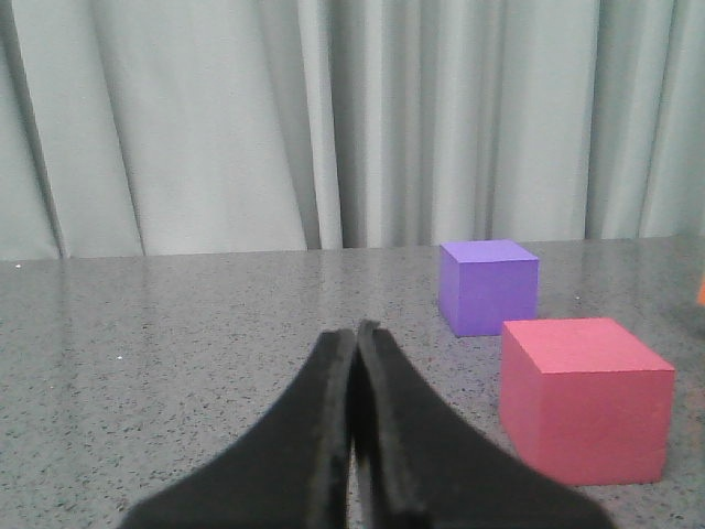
Question: What is the true 3D distance from the spot at x=575, y=117 to the spot at x=35, y=101, in mm? Answer in a sentence.
Answer: They're about 618 millimetres apart.

Question: In this picture, how far from the camera is the spot at x=47, y=269, in mm? Answer in a sentence.
Answer: That's 617 millimetres.

Question: 1000 millimetres — is the spot at x=105, y=255 closer than that to the camera? Answer yes or no.
Answer: yes

Question: What's the depth to the spot at x=23, y=77, in mm? Tell me briefly.
Answer: Close to 606 millimetres.

Question: Is distance camera to the spot at x=575, y=117 smaller than 300 millimetres? Answer yes or no.
Answer: no

